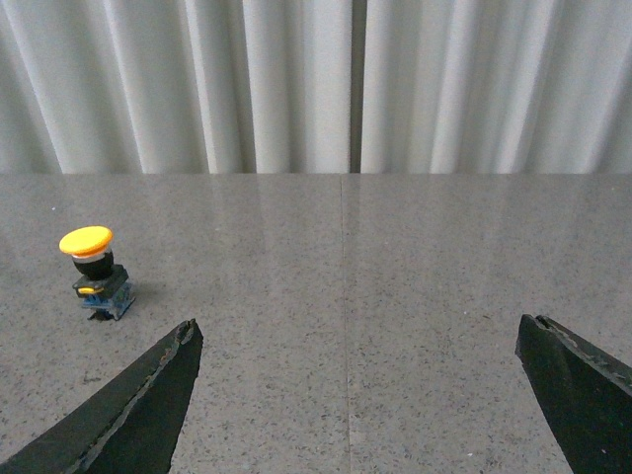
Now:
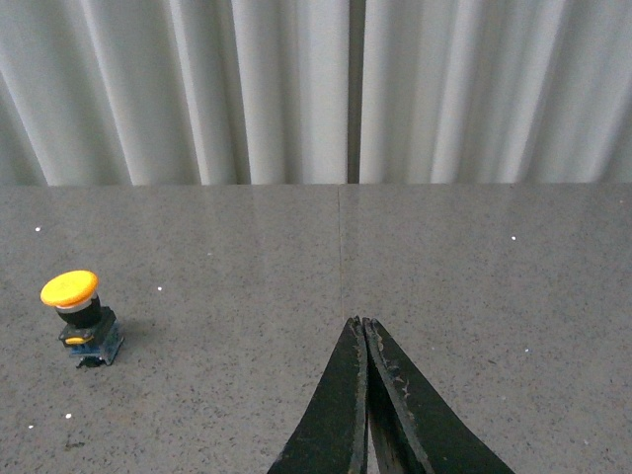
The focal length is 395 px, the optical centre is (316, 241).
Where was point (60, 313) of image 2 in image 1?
[76, 263]
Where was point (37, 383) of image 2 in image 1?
[55, 331]
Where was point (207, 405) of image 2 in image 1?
[216, 349]
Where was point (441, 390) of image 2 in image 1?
[438, 339]
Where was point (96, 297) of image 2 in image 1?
[109, 252]
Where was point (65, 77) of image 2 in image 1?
[84, 70]
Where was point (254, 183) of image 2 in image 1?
[260, 172]
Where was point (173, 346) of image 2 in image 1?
[183, 302]
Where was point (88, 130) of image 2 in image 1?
[103, 122]
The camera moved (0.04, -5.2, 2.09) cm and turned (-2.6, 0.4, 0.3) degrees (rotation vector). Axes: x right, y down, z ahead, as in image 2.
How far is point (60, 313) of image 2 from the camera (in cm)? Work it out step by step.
Same point in image 1: (76, 263)
Lens distortion: small
With the camera's turn undone = (76, 263) rotated by (2.6, -0.4, -0.3) degrees = (73, 246)
Parallax in y = 246 − 313 = -67 px
Pixels from centre = 246 − 241 = 5 px
Depth = (focal length × move down − pixels from centre × move ahead) ÷ parallax = (395 × (-5.2) − 5 × 2.09) ÷ (-67) = (-2054 − 10.45) ÷ (-67) = -2064.45 ÷ (-67) = 30.8 cm
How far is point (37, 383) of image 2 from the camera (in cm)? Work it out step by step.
Same point in image 1: (55, 331)
Lens distortion: small
With the camera's turn undone = (55, 331) rotated by (2.6, -0.4, -0.3) degrees = (54, 314)
Parallax in y = 314 − 383 = -69 px
Pixels from centre = 314 − 241 = 73 px
Depth = (focal length × move down − pixels from centre × move ahead) ÷ parallax = (395 × (-5.2) − 73 × 2.09) ÷ (-69) = (-2054 − 152.57) ÷ (-69) = -2206.57 ÷ (-69) = 32.0 cm
